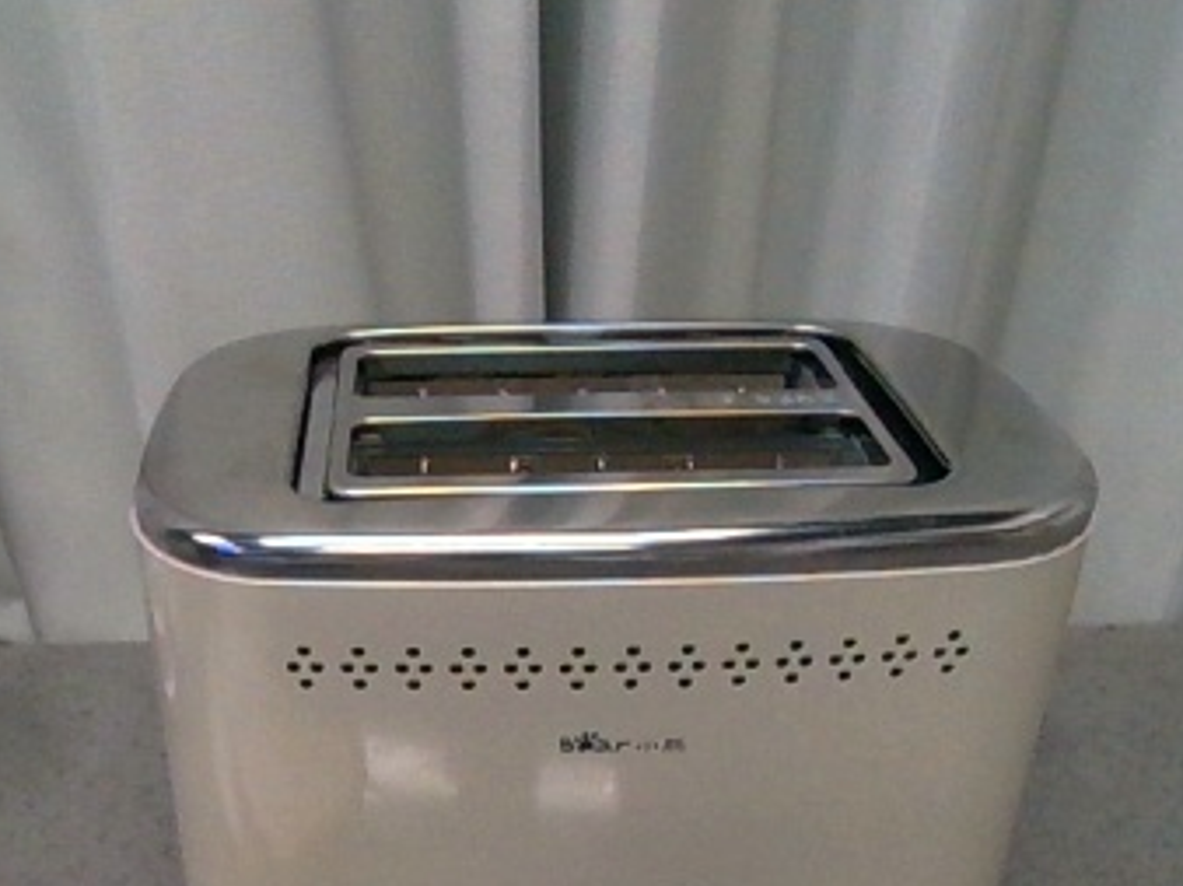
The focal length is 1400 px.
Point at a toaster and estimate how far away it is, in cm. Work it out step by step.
Position in the image: (600, 663)
Edges: (159, 681), (1048, 681)
Size in pixels = 1048 - 159 = 889 px
Physical size ≈ 23.4 cm
Distance = focal length * physical size / size in pixels = 1400 * 23.4 / 889 = 36.9 cm
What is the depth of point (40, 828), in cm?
52.4
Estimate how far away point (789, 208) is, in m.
0.586
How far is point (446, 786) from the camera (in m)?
0.363
